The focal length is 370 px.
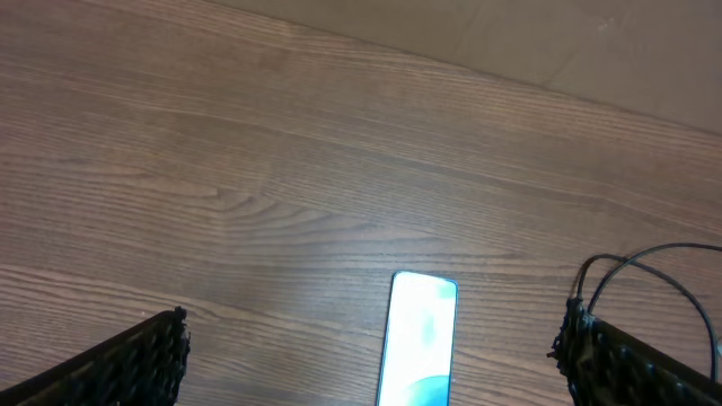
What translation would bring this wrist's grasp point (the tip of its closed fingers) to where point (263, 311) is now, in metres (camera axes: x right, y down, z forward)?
(-0.104, 0.081, 0.294)

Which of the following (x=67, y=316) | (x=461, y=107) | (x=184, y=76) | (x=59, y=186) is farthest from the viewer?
(x=461, y=107)

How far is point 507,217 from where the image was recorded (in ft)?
1.527

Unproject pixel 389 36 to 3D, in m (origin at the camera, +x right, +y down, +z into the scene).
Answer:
(0.038, -0.228, 0.498)

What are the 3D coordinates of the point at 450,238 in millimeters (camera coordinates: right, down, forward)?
(107, 42, 446)

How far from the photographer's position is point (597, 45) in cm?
45.3

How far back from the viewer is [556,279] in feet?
1.479

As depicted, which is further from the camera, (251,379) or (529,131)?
(529,131)

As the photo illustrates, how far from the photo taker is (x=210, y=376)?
14.34 inches

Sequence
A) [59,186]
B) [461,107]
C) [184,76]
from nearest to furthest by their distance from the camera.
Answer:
[59,186]
[184,76]
[461,107]

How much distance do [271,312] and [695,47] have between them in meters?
0.580

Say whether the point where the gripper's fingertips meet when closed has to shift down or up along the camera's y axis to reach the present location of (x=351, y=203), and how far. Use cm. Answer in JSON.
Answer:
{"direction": "up", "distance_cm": 3.4}

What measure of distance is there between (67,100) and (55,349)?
0.906 ft

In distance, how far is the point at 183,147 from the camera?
16.92 inches

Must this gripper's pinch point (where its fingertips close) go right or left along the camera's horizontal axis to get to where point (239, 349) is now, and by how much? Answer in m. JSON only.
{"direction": "left", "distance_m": 0.125}

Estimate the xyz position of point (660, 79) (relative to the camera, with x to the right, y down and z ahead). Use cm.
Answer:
(40.0, -16.6, 48.6)

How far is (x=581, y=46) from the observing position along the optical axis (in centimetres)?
45.9

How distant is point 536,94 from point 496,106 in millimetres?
70

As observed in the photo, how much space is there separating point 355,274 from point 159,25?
409 mm

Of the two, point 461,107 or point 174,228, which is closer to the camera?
point 174,228

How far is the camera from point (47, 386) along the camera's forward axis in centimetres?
5.6

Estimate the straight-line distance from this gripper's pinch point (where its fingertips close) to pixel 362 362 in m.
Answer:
0.323

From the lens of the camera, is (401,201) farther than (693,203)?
No

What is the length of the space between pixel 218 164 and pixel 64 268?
0.186 meters

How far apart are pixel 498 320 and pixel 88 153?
1.658 feet

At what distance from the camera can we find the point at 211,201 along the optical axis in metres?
0.416

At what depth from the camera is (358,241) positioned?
0.427 meters
